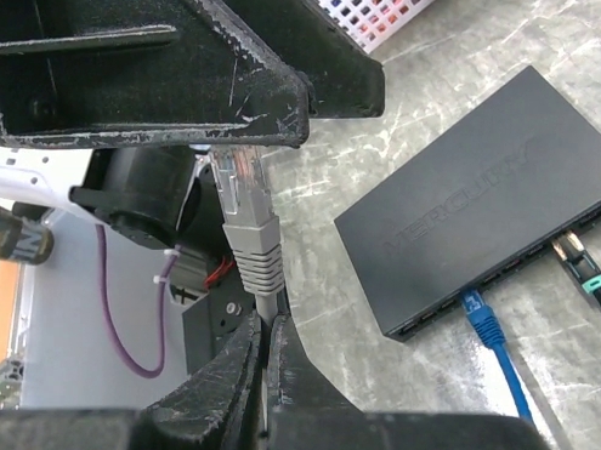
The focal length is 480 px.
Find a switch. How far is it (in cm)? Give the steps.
Location: (489, 203)
Edge pixels: (355, 267), (594, 127)
Size in the image = √((594 − 355)² + (267 − 127)²) = 277 px
Real size ≈ 15.7 cm
Distance = focal length × real size / size in the image = 480 × 15.7 / 277 = 27.2 cm
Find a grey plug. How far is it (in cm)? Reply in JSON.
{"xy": [249, 235], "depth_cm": 13.1}
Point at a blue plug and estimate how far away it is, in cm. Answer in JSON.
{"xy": [483, 318], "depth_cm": 26.7}
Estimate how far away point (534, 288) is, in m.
0.270
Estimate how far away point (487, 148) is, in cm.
28.7
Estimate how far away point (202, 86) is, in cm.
10.6
